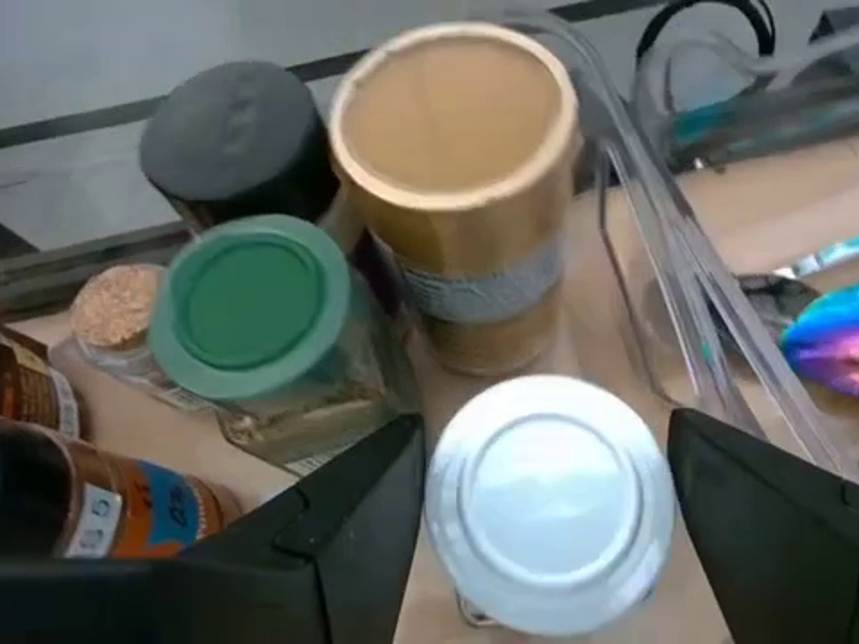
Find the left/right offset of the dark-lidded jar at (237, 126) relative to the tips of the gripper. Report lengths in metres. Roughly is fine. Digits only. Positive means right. -0.07
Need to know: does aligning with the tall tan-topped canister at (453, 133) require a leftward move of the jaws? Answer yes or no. yes
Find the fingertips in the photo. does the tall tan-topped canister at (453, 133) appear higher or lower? higher
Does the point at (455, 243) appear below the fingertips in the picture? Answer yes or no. no
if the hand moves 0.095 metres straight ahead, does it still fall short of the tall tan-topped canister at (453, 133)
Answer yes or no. no
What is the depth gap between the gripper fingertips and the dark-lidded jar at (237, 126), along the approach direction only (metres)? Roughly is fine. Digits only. 0.05
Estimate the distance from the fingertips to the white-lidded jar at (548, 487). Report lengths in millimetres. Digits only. 13
